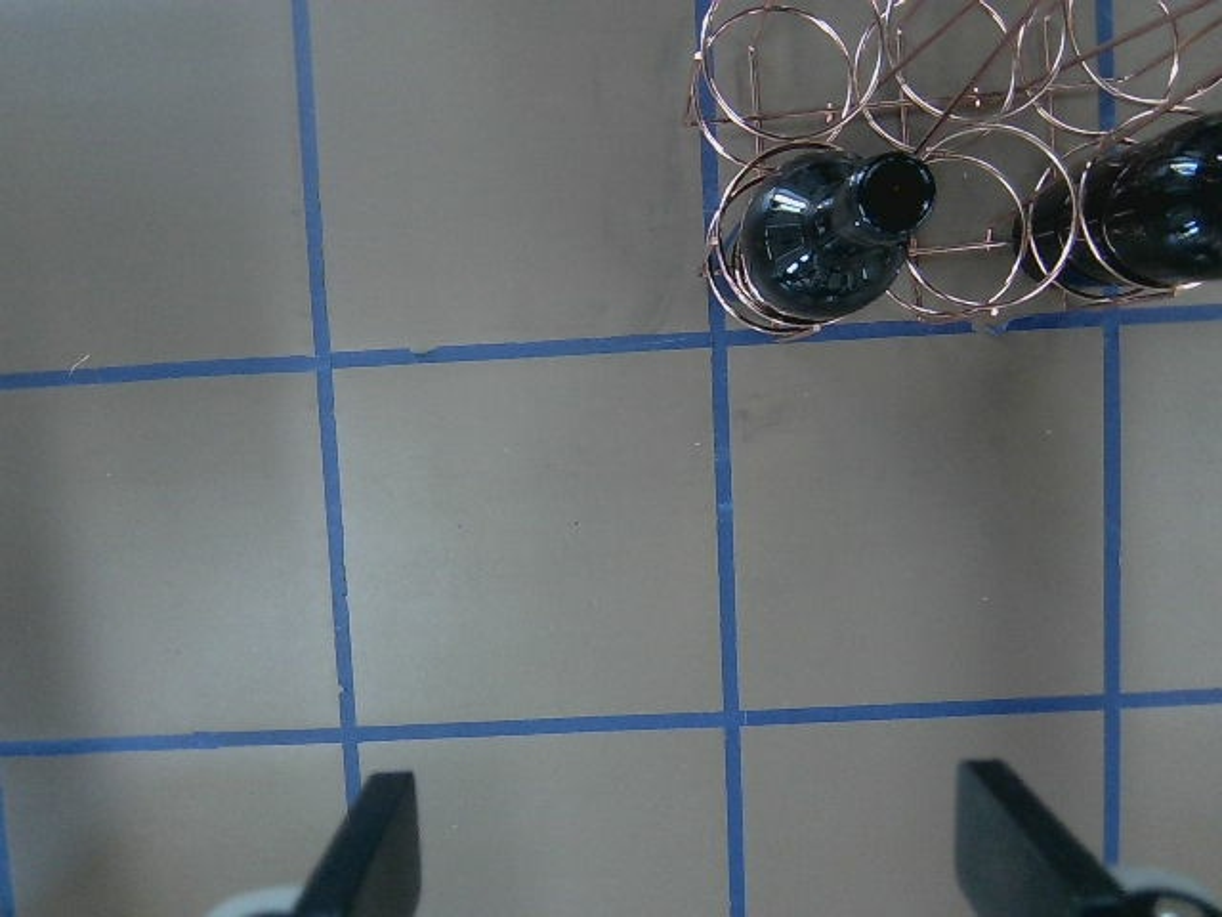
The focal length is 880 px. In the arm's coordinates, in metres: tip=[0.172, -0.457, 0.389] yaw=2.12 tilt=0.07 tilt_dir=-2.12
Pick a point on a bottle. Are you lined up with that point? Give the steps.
Bottle: pixel (795, 224)
Spot straight below the gripper: (658, 534)
Gap right in the image ~ 0.057 m
Gap up in the image ~ 0.148 m
Image right, in the arm's axes = (cos(yaw), sin(yaw)) = (cos(2.12), sin(2.12)) = (-0.522, 0.853)
Image up, in the arm's axes = (-sin(yaw), cos(yaw)) = (-0.853, -0.522)
Move = gap right * image right + gap up * image up = 0.057 * (-0.522, 0.853) + 0.148 * (-0.853, -0.522) = (-0.156, -0.029) m
Target = tip + move = (0.172, -0.457) + (-0.156, -0.029) = (0.016, -0.486) m
Distance to move = sqrt((-0.156)**2 + (-0.029)**2) = 0.159 m
Lined up (within 0.02 m)? 0.159 >= 0.02, so no
